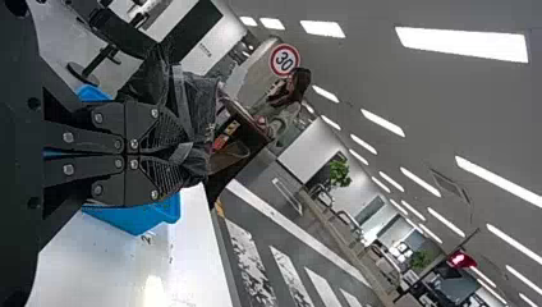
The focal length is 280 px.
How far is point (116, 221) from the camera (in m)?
0.436
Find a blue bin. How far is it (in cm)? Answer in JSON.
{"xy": [136, 220], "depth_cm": 44.0}
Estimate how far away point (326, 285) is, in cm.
356.3
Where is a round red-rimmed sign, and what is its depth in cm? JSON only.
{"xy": [285, 60], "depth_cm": 377.5}
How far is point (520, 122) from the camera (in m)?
2.625
